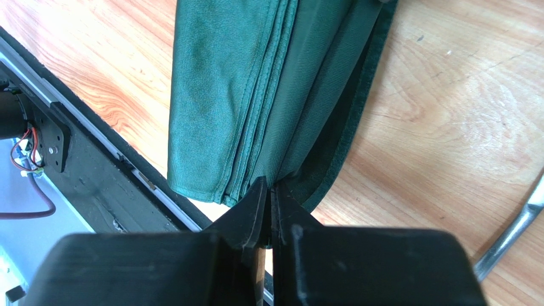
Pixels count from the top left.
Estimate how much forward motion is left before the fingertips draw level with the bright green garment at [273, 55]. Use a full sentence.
The forward distance from the fingertips along the gripper's pointing direction to the bright green garment is 7.7 centimetres.

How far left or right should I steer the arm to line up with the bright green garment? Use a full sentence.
The left/right displacement of the bright green garment relative to the tool tip is 0.3 centimetres right.

